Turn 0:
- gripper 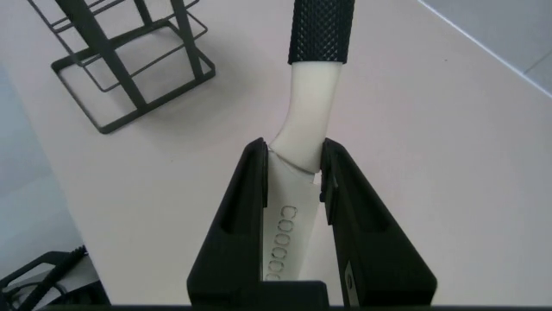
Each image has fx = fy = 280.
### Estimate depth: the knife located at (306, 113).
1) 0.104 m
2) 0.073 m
1) 0.104 m

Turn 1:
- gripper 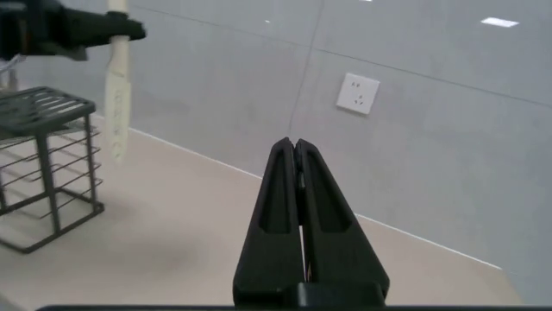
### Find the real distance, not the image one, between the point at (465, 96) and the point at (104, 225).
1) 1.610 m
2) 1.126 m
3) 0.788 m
3) 0.788 m

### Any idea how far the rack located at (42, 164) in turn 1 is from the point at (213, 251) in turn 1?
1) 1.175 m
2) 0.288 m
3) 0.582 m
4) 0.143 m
2) 0.288 m

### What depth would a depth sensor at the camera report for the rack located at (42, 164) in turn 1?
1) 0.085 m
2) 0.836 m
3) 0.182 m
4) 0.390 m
4) 0.390 m

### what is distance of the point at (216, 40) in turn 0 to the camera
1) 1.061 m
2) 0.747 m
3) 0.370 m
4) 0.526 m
3) 0.370 m

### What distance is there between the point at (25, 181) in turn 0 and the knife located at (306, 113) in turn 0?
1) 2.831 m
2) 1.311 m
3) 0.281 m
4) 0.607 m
2) 1.311 m

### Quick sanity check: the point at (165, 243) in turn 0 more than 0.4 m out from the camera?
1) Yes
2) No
2) No

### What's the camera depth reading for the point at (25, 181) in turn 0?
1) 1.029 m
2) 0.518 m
1) 1.029 m

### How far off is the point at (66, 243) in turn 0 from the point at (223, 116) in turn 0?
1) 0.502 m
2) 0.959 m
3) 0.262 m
2) 0.959 m

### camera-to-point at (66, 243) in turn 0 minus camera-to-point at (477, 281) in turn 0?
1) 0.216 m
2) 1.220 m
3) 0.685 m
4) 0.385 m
3) 0.685 m

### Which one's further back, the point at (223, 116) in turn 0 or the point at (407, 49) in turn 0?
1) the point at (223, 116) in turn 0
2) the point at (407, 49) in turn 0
2) the point at (407, 49) in turn 0

